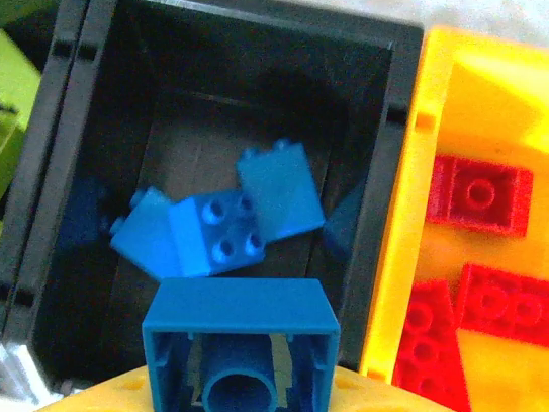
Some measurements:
[request] Estimate the width of the hollow blue brick seen at x=276, y=178: is it above 7 centimetres? True or false?
[reply] false
[request] Which way along the image's horizontal axis does the red lego seen at x=478, y=195 need to go to meet the hollow blue brick seen at x=276, y=178? Reply with left or right.
[reply] left
